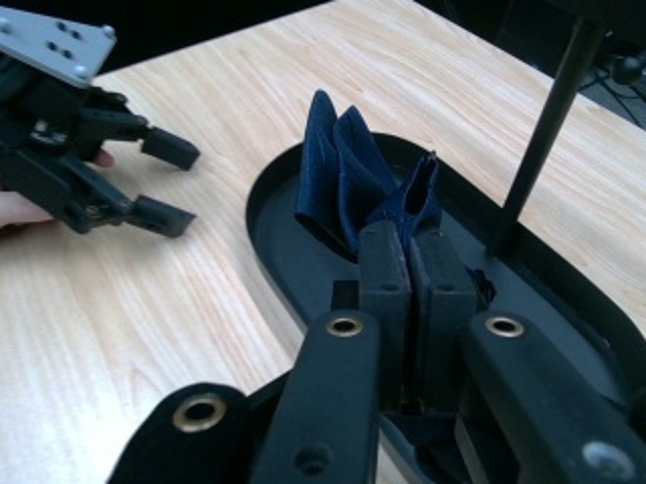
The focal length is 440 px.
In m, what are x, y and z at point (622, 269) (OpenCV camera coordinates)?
(0.212, 0.019, 0.290)

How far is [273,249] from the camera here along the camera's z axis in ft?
1.032

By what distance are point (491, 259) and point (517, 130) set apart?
0.157 m

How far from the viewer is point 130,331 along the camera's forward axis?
11.11 inches

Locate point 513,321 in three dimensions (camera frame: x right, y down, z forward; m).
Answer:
(0.032, 0.013, 0.070)

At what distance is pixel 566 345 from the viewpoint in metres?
0.256

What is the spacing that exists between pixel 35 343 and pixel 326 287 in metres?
0.179

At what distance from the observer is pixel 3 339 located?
0.285 meters

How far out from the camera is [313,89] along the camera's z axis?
436 mm

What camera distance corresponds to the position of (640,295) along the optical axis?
0.277m

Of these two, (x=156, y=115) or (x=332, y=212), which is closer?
(x=332, y=212)

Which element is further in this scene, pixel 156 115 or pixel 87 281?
pixel 156 115

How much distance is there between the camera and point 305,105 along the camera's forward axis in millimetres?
420

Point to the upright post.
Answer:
(546,130)

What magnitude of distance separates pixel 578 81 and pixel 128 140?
0.995 ft

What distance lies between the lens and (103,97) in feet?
1.066

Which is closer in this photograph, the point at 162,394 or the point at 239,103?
the point at 162,394

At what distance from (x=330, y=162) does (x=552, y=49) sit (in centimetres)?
158.3
